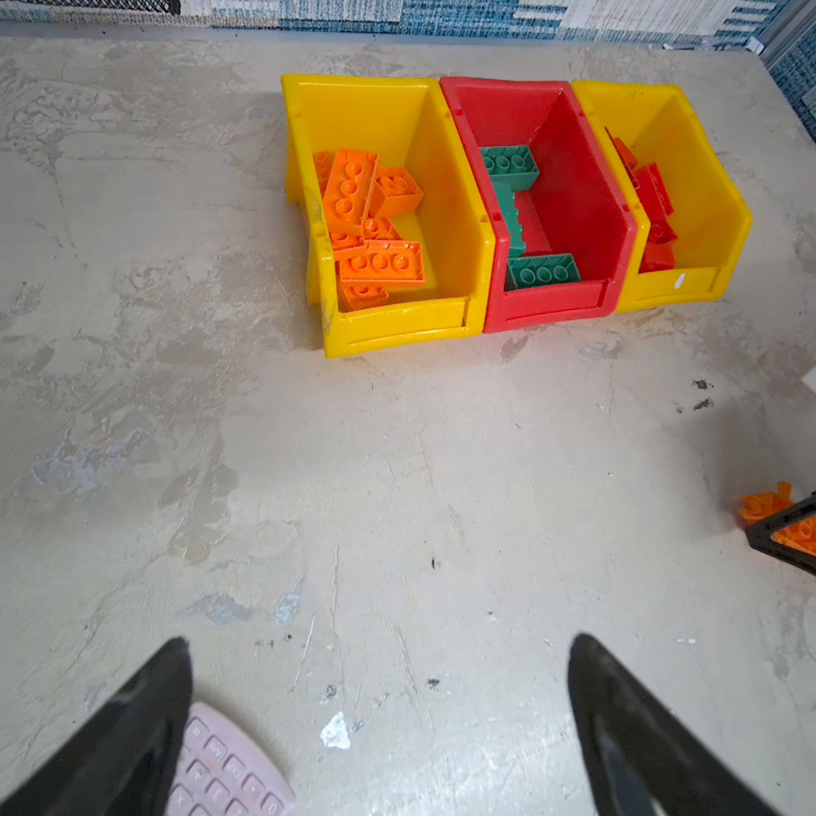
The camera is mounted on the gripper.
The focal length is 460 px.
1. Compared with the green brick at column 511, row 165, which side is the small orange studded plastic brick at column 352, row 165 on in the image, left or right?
Left
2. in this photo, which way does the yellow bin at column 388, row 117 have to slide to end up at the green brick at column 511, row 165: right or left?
Right
